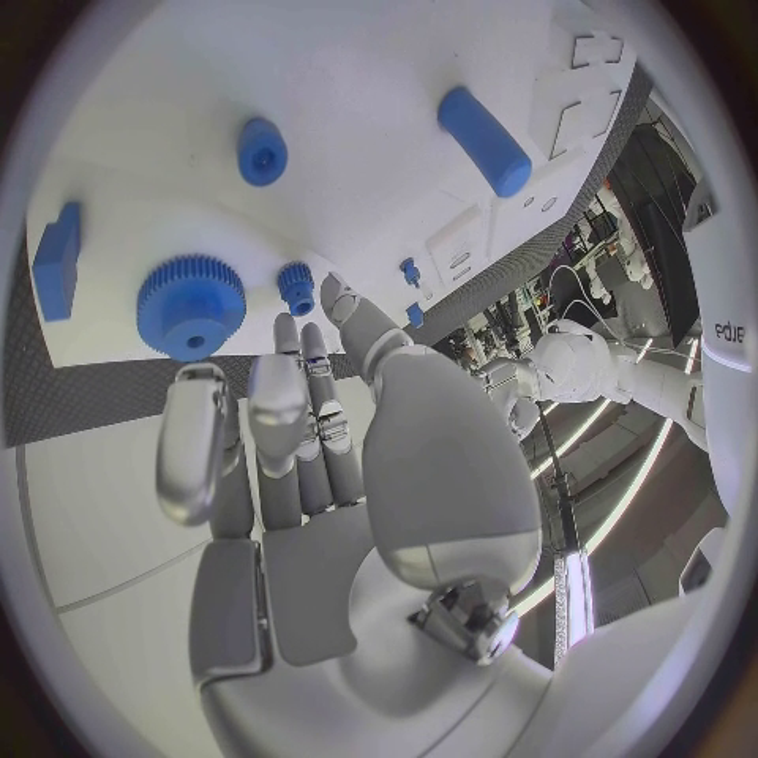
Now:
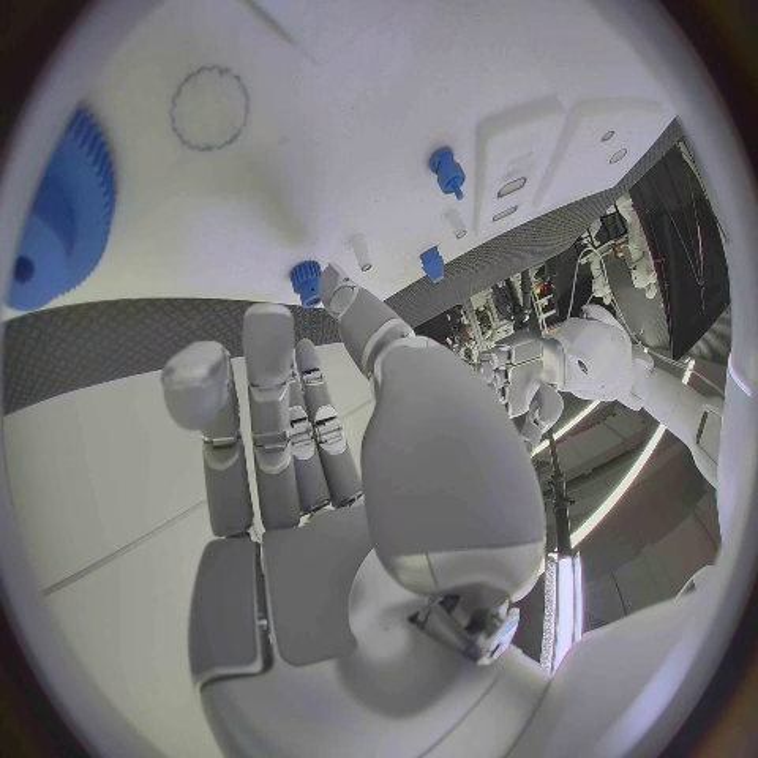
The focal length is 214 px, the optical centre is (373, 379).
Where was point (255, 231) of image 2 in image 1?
[301, 320]
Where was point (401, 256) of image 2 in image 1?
[391, 314]
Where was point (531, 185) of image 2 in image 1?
[477, 251]
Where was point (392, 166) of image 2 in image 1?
[376, 277]
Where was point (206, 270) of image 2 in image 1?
[270, 342]
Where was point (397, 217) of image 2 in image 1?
[383, 296]
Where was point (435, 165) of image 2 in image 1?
[401, 269]
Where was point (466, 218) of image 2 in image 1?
[433, 285]
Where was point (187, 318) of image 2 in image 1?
[249, 368]
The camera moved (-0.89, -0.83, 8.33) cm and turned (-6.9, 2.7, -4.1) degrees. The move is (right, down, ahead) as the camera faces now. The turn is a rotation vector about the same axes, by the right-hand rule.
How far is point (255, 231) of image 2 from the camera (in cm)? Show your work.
Same point in image 1: (301, 320)
Lens distortion: too large to triangulate
Estimated depth ≈ 8.6 cm
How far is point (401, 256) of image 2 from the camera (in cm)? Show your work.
Same point in image 1: (391, 314)
Lens distortion: too large to triangulate
Estimated depth ≈ 18.6 cm
